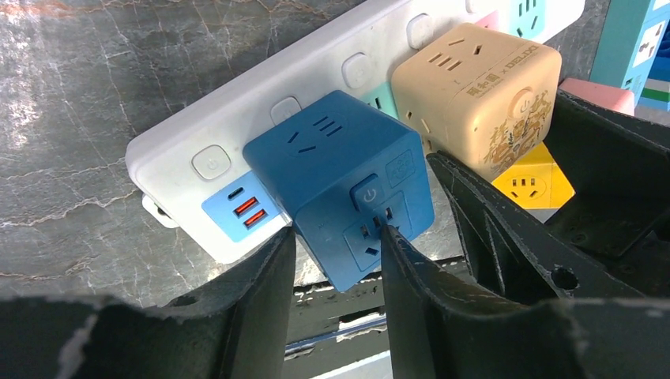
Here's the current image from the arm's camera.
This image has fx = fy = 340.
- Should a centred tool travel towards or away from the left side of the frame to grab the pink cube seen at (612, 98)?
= away from
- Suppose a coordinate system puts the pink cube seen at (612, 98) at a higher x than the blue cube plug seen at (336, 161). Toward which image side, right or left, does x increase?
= right
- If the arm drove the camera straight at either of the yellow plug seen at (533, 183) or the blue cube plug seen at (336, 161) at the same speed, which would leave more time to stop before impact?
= the yellow plug
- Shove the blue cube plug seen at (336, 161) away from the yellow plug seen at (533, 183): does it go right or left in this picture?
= left
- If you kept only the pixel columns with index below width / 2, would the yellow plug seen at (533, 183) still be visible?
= no
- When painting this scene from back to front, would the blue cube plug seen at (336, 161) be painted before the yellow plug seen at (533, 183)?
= no
